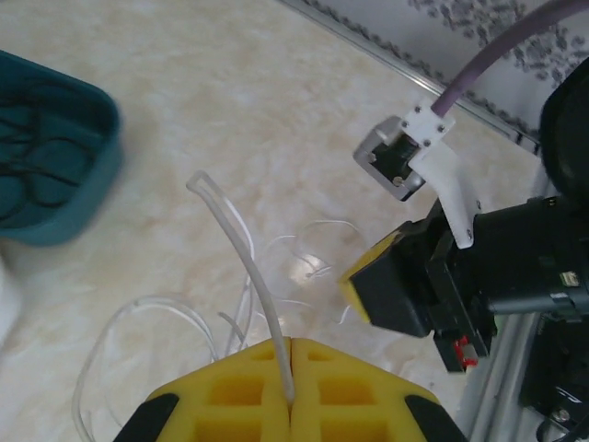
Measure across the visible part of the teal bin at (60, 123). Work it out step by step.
Actual span ≈ 16.1 cm
Edges: (61, 74), (61, 242)
Span in the image = 242 - 74 = 168 px
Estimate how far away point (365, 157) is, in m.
0.195
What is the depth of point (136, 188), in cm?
38.3
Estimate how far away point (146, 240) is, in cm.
36.3
